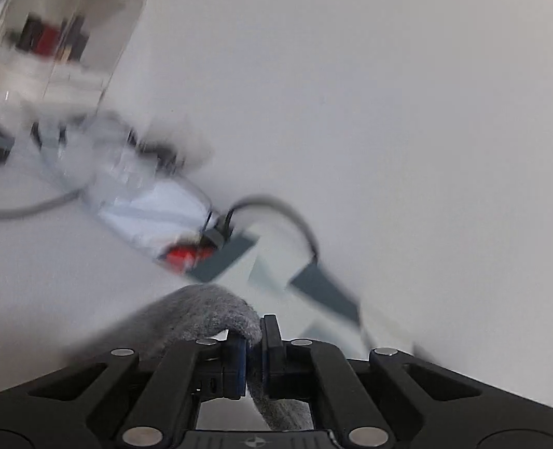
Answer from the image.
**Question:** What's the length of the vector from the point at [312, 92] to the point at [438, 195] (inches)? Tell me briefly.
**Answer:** The real-world distance between the point at [312, 92] and the point at [438, 195] is approximately 8.2 inches.

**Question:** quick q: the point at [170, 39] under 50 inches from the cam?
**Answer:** yes

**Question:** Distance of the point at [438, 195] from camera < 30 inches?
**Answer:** yes

